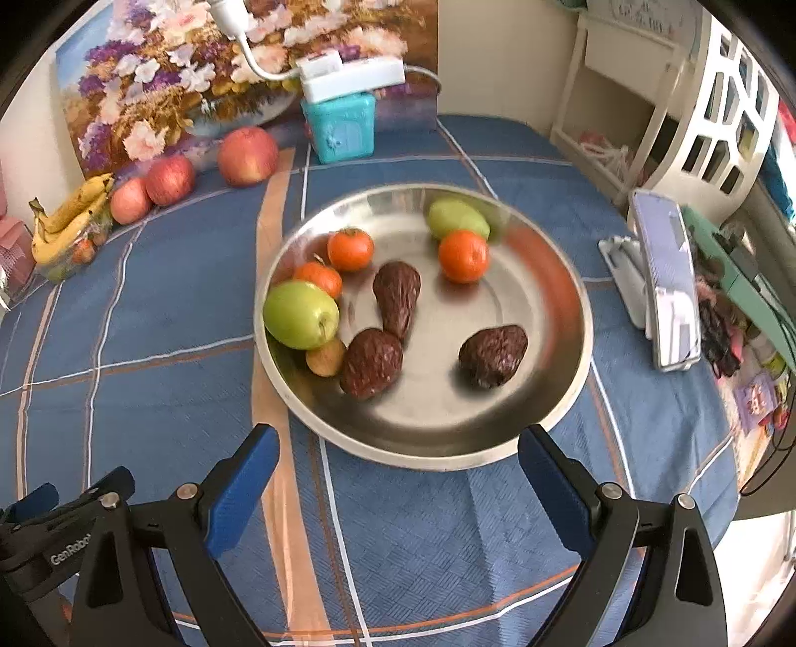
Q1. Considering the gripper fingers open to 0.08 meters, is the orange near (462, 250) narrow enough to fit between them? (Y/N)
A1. Y

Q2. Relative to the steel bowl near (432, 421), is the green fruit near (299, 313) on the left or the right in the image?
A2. left

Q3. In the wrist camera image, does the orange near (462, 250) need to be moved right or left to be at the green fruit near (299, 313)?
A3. left

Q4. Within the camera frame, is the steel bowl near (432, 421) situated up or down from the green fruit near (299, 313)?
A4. down

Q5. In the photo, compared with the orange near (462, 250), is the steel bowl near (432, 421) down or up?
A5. down

